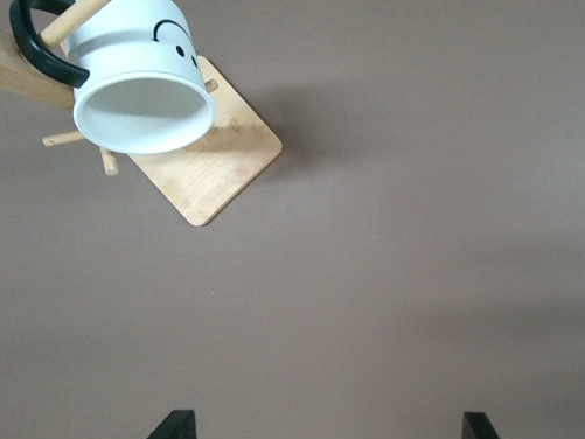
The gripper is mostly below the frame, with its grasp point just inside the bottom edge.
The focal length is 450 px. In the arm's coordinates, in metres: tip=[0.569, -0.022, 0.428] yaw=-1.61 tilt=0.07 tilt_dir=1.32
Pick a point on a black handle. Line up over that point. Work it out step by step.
Black handle: pixel (22, 4)
Spot straight below the gripper: (372, 288)
Gap right in the image ~ -0.200 m
Gap up in the image ~ 0.219 m
Image right, in the arm's axes = (cos(yaw), sin(yaw)) = (cos(-1.61), sin(-1.61)) = (-0.039, -0.999)
Image up, in the arm's axes = (-sin(yaw), cos(yaw)) = (0.999, -0.039)
Move = gap right * image right + gap up * image up = -0.200 * (-0.039, -0.999) + 0.219 * (0.999, -0.039) = (0.227, 0.191) m
Goal = tip + move = (0.569, -0.022) + (0.227, 0.191) = (0.796, 0.169) m
Distance to move = sqrt(0.227**2 + 0.191**2) = 0.297 m
Lined up to begin with (within 0.02 m)? 0.297 >= 0.02, so no
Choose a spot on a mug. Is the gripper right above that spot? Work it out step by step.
Mug: pixel (141, 99)
Spot straight below the gripper: (372, 288)
Gap right in the image ~ -0.164 m
Gap up in the image ~ 0.180 m
Image right, in the arm's axes = (cos(yaw), sin(yaw)) = (cos(-1.61), sin(-1.61)) = (-0.039, -0.999)
Image up, in the arm's axes = (-sin(yaw), cos(yaw)) = (0.999, -0.039)
Move = gap right * image right + gap up * image up = -0.164 * (-0.039, -0.999) + 0.180 * (0.999, -0.039) = (0.186, 0.157) m
Goal = tip + move = (0.569, -0.022) + (0.186, 0.157) = (0.755, 0.135) m
Distance to move = sqrt(0.186**2 + 0.157**2) = 0.243 m
Lined up (within 0.02 m)? 0.243 >= 0.02, so no
